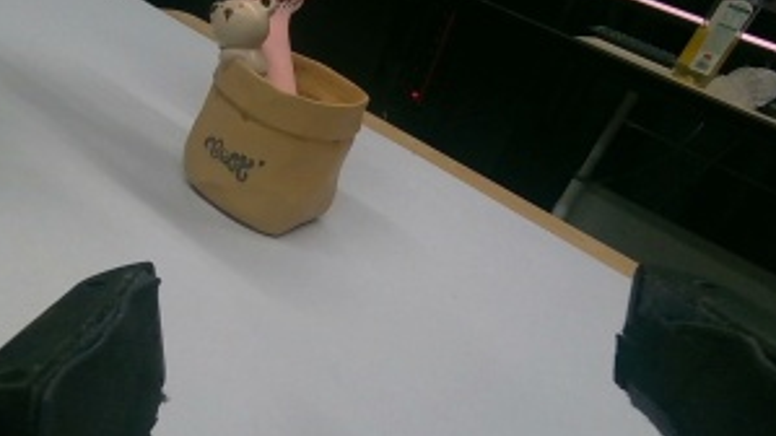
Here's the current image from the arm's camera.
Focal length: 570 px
1. Could the gripper sweep through the whole left half of the photo and hit the tan pouch-shaped cup?
Yes.
2. Where would the tan pouch-shaped cup land, bottom or top, once the image is given a quarter-turn counterclockwise?
Bottom.
